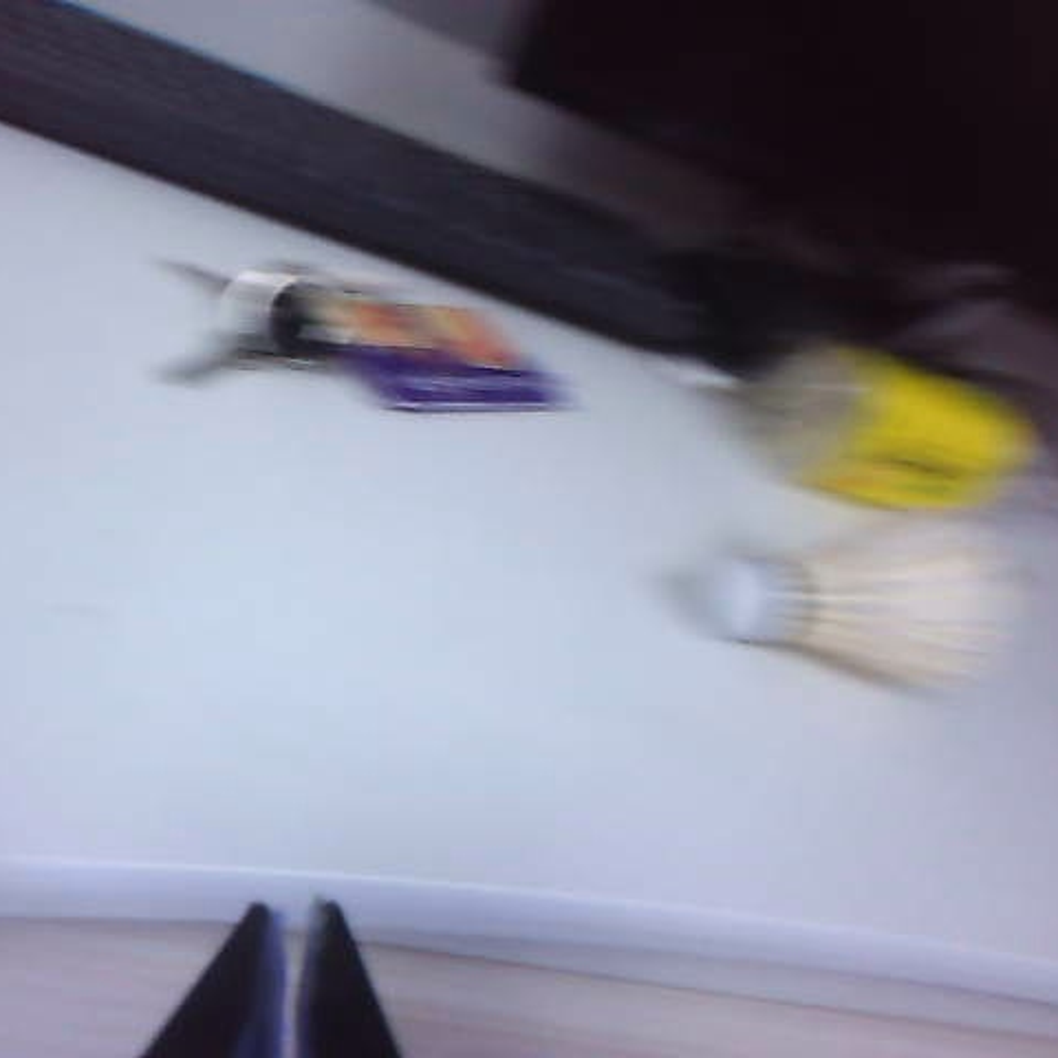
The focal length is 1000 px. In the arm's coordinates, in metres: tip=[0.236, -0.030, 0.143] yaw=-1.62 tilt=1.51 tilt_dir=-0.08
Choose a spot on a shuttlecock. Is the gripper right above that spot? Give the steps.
Shuttlecock: pixel (911, 605)
Spot straight below the gripper: below the image
Offset right in the image ≈ 0.202 m
Offset up in the image ≈ 0.202 m
Image right, in the arm's axes = (cos(yaw), sin(yaw)) = (cos(-1.62), sin(-1.62)) = (-0.049, -0.999)
Image up, in the arm's axes = (-sin(yaw), cos(yaw)) = (0.999, -0.049)
Move = offset right × image right + offset up × image up = 0.202 × (-0.049, -0.999) + 0.202 × (0.999, -0.049) = (0.192, -0.212) m
Target = tip + move = (0.236, -0.030) + (0.192, -0.212) = (0.428, -0.242) m
Distance to move = √(0.192² + (-0.212)²) = 0.286 m
Lined up (within 0.02 m)? 0.286 ≥ 0.02, so no
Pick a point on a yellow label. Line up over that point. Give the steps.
Yellow label: pixel (931, 439)
Spot straight below the gripper: below the image
Offset right in the image ≈ 0.269 m
Offset up in the image ≈ 0.338 m
Image right, in the arm's axes = (cos(yaw), sin(yaw)) = (cos(-1.62), sin(-1.62)) = (-0.049, -0.999)
Image up, in the arm's axes = (-sin(yaw), cos(yaw)) = (0.999, -0.049)
Move = offset right × image right + offset up × image up = 0.269 × (-0.049, -0.999) + 0.338 × (0.999, -0.049) = (0.324, -0.285) m
Target = tip + move = (0.236, -0.030) + (0.324, -0.285) = (0.560, -0.315) m
Distance to move = √(0.324² + (-0.285)²) = 0.432 m
Lined up already (within 0.02 m)? 0.432 ≥ 0.02, so no
